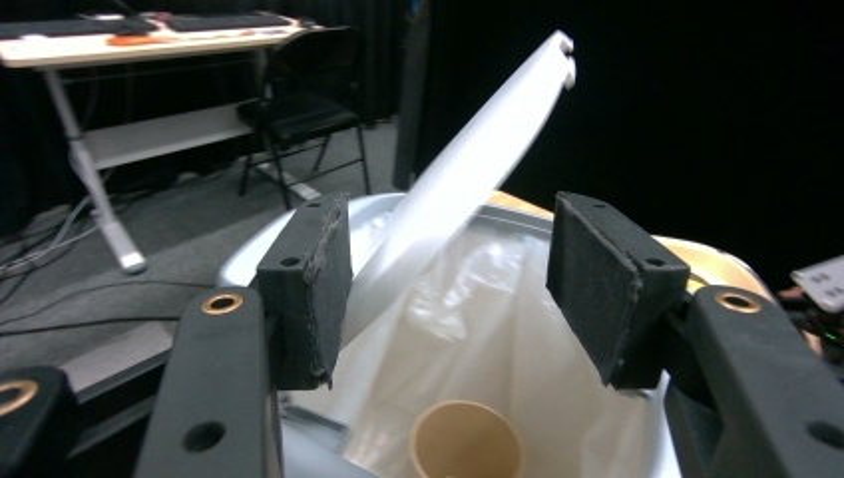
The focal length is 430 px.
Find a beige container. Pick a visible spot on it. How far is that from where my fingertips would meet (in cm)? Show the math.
Where the fingertips would meet: pixel (441, 220), depth ~ 10.8 cm
Beige container: pixel (464, 439), depth ~ 30.0 cm
Forward = object depth - fingertip depth = 30.0 - 10.8 = 19.2 cm
Right of the fingertips ~ 2.5 cm
Down from the fingertips ~ 14.4 cm
Total distance = sqrt(forward**2 + right**2 + down**2) = sqrt(19.2**2 + 2.5**2 + 14.4**2) = 24.1 cm
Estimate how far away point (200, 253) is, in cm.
168.1
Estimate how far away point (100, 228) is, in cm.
172.7
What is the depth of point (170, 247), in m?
1.697
